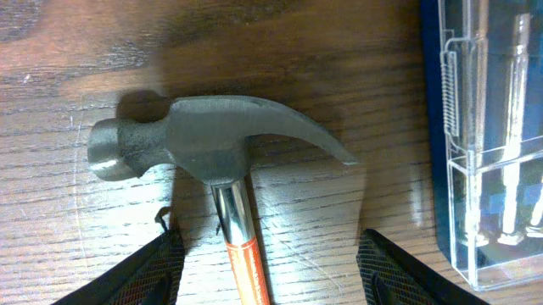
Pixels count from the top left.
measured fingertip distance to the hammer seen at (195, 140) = 50 mm
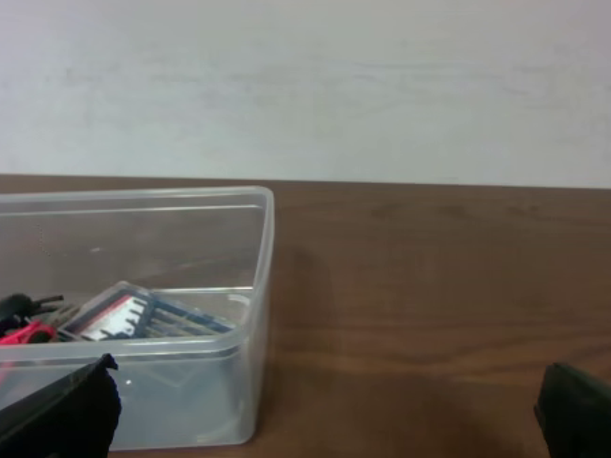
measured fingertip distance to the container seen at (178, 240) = 320 mm
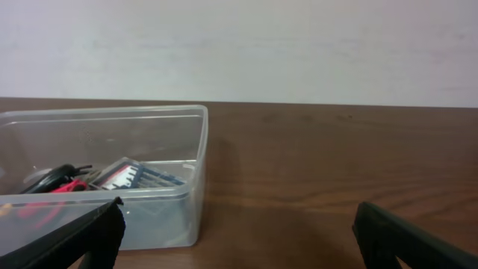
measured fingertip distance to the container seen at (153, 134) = 323 mm
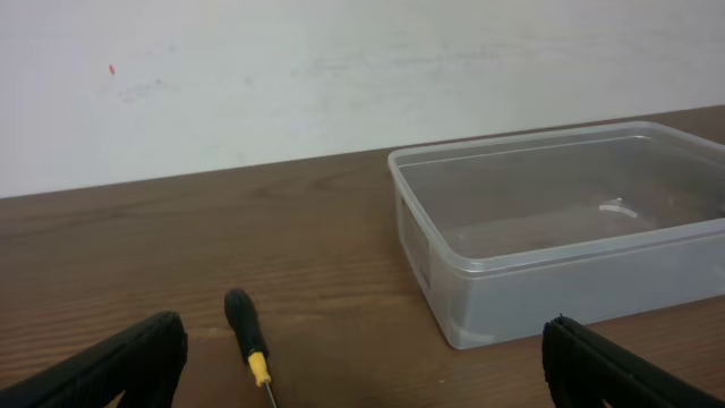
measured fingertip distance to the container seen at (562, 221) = 396 mm
